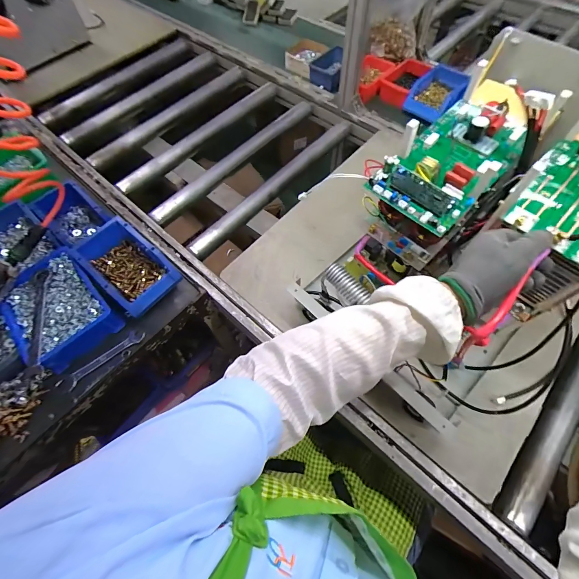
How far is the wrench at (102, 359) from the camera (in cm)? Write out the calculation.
Edges: (61, 389), (144, 331)
True size across the line of sight ≈ 18.3 cm
Size in the image = √((144 - 61)² + (389 - 331)²) = 101 px
Focal length ≈ 310 px
Distance from the camera = focal length · true size / size in the image = 310 · 18.3 / 101 = 56.2 cm
